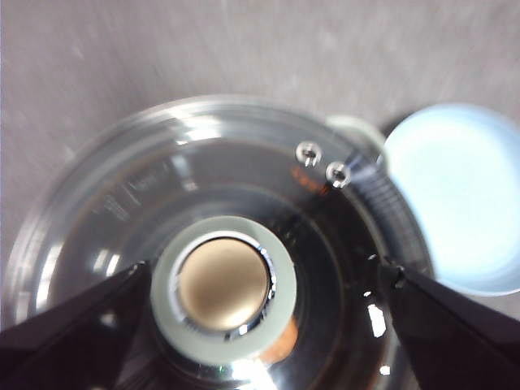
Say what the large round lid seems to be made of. It seems to be made of glass, as it is see-through and shiny.
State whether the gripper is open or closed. The gripper is open, with its two fingers set wide apart.
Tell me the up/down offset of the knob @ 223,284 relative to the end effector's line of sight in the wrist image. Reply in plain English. Nudge it 0.022 m down.
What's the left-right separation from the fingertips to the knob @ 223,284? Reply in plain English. About 0.019 m left.
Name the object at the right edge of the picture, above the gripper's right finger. a pale blue round dish
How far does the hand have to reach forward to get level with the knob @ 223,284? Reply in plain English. Roughly 0.023 m.
